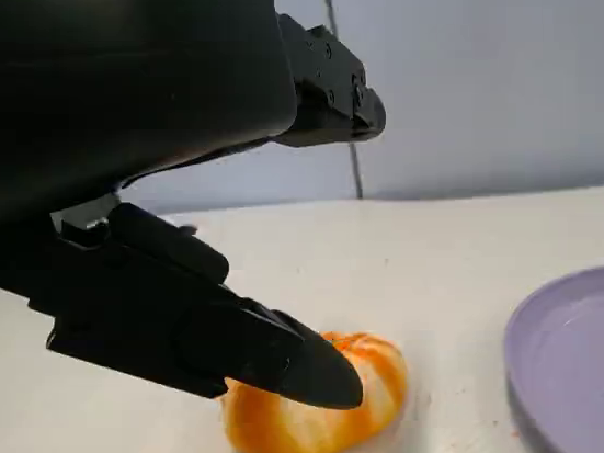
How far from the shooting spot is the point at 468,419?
0.24 meters

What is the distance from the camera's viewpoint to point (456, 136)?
0.49m

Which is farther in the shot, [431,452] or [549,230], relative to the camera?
[549,230]

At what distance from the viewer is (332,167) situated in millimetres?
559

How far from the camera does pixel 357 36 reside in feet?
1.53

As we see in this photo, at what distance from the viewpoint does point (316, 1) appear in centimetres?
46.5

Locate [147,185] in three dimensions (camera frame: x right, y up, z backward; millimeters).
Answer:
(-237, 62, -664)

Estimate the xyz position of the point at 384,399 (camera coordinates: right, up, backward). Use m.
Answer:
(0.045, -0.096, -0.235)

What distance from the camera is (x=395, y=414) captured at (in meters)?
0.24

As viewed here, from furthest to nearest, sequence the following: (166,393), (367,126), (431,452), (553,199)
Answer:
(553,199) > (166,393) > (431,452) > (367,126)

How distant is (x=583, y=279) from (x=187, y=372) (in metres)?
0.28

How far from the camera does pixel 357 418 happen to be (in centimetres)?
22.5

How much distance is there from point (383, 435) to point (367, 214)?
0.32 metres

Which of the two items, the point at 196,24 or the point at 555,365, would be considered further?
the point at 555,365

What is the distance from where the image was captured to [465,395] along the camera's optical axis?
0.829 ft

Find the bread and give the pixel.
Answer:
(314, 411)

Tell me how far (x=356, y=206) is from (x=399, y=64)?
177 mm

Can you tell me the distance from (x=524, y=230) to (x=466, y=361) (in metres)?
0.19
